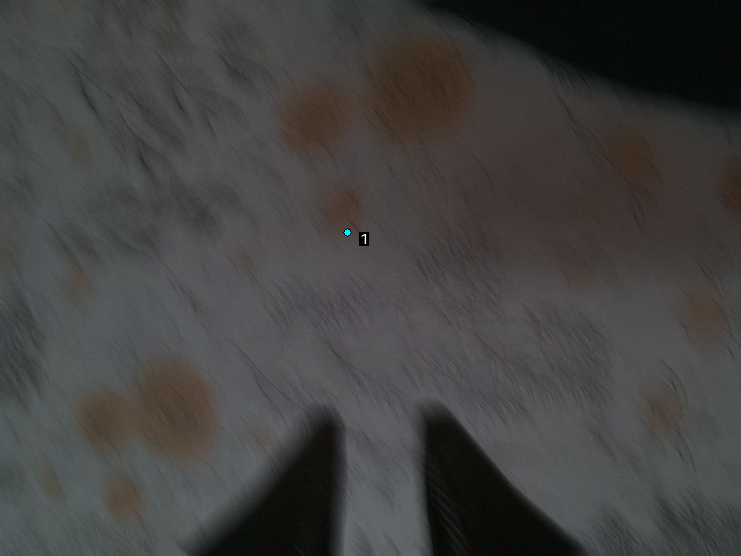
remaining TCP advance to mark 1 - 9.5 centimeters
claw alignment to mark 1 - 1.2 centimeters left, 1.0 centimeters up
